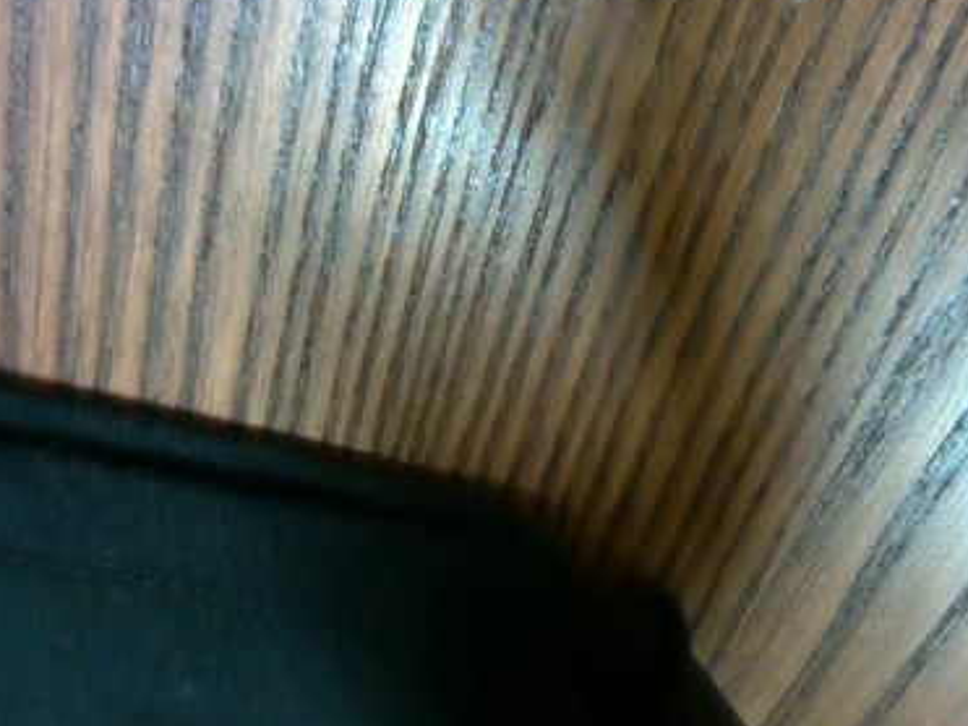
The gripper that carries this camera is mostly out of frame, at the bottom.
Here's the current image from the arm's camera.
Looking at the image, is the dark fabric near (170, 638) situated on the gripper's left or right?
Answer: left
